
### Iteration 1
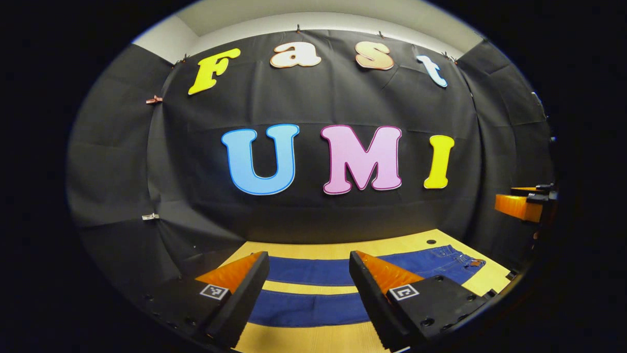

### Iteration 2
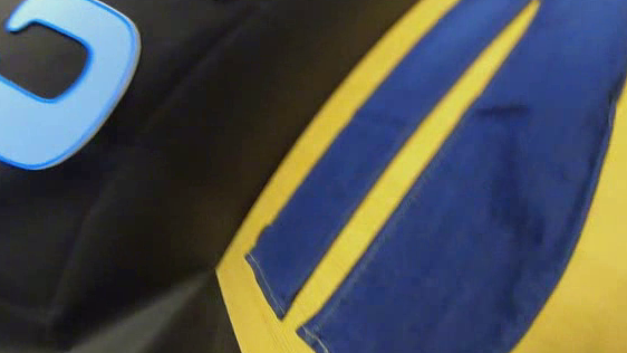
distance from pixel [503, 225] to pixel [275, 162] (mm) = 480
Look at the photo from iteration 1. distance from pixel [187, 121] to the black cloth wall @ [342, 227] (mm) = 877
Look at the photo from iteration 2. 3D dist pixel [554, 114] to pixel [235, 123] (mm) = 468
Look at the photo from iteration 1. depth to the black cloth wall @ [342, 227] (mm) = 687
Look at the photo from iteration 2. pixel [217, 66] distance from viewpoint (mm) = 523
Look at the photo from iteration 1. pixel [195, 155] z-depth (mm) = 573
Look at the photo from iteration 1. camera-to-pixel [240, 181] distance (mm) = 601
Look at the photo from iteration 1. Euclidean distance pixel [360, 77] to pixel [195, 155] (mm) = 798
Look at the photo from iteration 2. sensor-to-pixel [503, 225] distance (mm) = 250
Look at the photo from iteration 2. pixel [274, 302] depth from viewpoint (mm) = 448
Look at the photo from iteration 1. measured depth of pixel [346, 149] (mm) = 612
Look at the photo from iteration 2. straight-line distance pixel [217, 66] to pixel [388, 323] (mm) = 472
